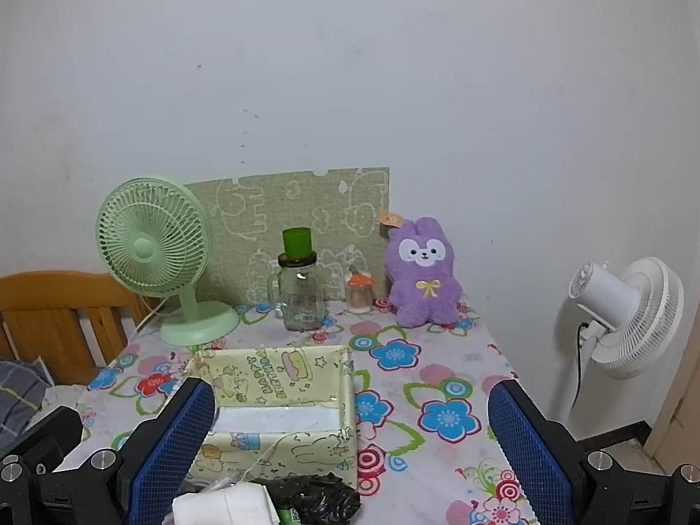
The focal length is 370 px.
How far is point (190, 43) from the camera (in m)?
0.602
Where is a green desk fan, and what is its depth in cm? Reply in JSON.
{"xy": [153, 236], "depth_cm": 52.3}
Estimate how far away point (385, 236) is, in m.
0.765
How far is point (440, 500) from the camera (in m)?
0.314
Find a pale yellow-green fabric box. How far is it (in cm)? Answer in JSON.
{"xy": [312, 375], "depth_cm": 44.5}
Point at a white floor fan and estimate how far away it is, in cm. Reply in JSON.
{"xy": [635, 307], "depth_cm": 60.4}
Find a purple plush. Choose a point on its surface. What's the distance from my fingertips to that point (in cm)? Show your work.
Where the fingertips would meet: at (353, 383), depth ≈ 12.9 cm
Purple plush: at (424, 294), depth ≈ 65.1 cm
Forward = object depth - fingertip depth = 65.1 - 12.9 = 52.2 cm
Right of the fingertips ≈ 13.2 cm
Down from the fingertips ≈ -1.4 cm
Straight-line distance = √(forward² + right² + down²) = √(52.2² + 13.2² + (-1.4)²) = 53.9 cm
